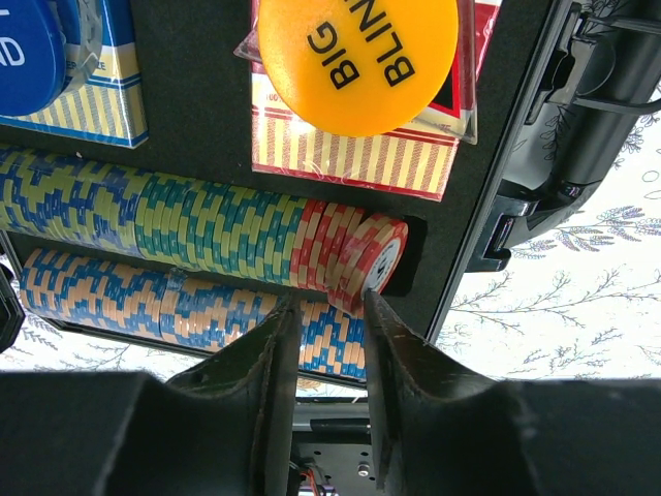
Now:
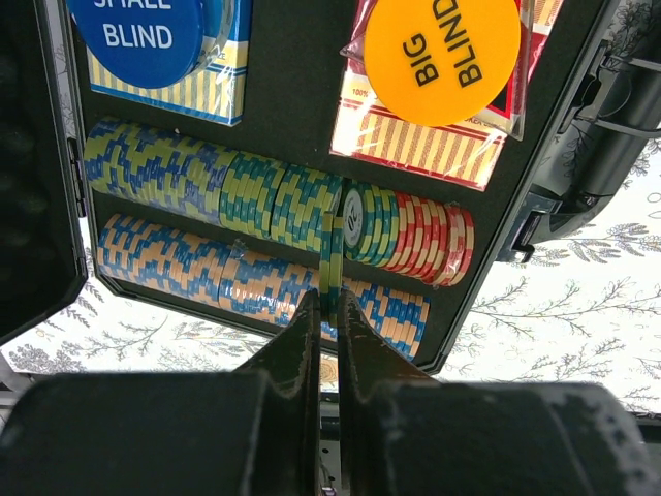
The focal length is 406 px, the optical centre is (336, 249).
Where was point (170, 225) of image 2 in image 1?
[99, 257]
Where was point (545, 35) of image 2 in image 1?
[496, 6]
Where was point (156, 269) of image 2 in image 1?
[88, 308]
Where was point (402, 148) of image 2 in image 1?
[336, 159]
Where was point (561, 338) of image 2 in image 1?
[553, 331]
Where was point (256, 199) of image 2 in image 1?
[176, 231]
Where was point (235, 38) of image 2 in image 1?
[112, 43]
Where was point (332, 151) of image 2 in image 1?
[254, 168]
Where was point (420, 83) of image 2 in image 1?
[338, 85]
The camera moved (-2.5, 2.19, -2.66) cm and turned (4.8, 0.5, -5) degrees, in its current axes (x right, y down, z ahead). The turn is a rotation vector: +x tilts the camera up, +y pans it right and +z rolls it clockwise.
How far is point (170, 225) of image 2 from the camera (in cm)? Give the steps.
Match in image 1: (99, 257)
Lens distortion: small
Without the rotation = (99, 257) rotated by (-4.8, -0.5, 5) degrees = (92, 270)
Disparity in x = 92 - 170 = -78 px
Pixels from centre = 92 - 336 = -244 px
Depth = (focal length · move right - pixels from centre · move ahead) / disparity = (406 · (-2.5) - (-244) · (-2.66)) / (-78) = (-1015 - 649.04) / (-78) = -1664.04 / (-78) = 21.3 cm
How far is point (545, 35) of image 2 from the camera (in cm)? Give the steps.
Match in image 1: (496, 6)
Lens distortion: small
Without the rotation = (496, 6) rotated by (-4.8, -0.5, 5) degrees = (503, 65)
Disparity in x = 503 - 545 = -42 px
Pixels from centre = 503 - 336 = 167 px
Depth = (focal length · move right - pixels from centre · move ahead) / disparity = (406 · (-2.5) - 167 · (-2.66)) / (-42) = (-1015 - (-444.22)) / (-42) = -570.78 / (-42) = 13.6 cm
